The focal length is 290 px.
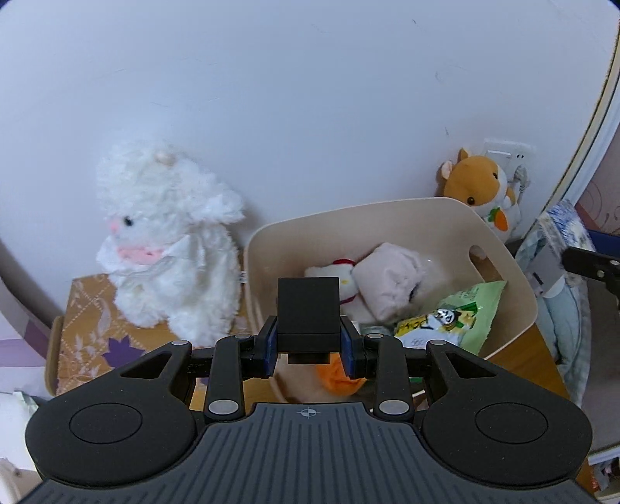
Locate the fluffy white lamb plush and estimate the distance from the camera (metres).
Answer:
[171, 240], 0.250 metres

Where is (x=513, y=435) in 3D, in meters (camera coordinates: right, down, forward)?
(0.044, 0.039, 0.042)

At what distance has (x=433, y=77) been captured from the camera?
9.40 inches

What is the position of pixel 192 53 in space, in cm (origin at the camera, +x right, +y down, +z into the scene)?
(-11.4, -19.4, 20.7)

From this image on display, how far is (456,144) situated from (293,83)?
20.3cm

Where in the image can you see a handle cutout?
[484, 263]

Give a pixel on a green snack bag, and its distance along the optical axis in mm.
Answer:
(461, 322), 269 mm

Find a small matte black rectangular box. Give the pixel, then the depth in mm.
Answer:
(308, 310), 129 mm

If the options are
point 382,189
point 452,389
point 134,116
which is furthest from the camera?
point 382,189

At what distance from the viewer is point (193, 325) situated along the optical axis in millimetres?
299

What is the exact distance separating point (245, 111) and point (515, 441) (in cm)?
30.9

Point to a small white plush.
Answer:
[329,271]

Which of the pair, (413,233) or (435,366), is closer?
(435,366)

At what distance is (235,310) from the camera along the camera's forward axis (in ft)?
1.151

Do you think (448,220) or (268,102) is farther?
(448,220)

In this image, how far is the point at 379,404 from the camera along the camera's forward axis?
62 mm

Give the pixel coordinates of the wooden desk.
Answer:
(543, 349)

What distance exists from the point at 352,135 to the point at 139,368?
0.290 m

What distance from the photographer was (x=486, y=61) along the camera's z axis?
216 mm

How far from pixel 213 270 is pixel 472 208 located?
359 millimetres

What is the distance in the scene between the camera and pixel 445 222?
1.272 ft

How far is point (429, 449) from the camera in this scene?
1.78 inches

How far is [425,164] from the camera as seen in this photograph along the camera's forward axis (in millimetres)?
320
